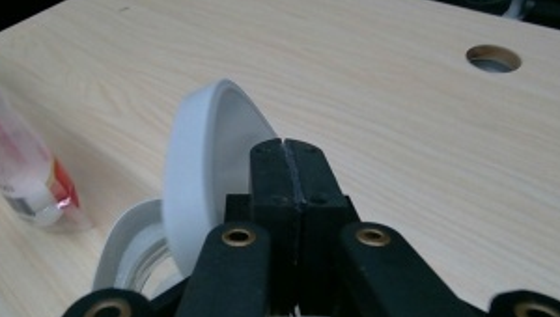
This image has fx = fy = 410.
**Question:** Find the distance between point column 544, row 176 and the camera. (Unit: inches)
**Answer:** That's 12 inches.

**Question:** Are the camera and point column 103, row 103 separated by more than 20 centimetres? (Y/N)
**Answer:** Y

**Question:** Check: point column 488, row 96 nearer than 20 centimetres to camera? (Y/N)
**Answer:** N

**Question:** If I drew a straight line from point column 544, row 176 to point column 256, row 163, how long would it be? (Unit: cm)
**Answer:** I get 29 centimetres.

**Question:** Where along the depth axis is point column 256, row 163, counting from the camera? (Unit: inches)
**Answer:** Looks like 4 inches.

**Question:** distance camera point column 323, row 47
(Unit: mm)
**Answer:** About 441 millimetres from the camera.

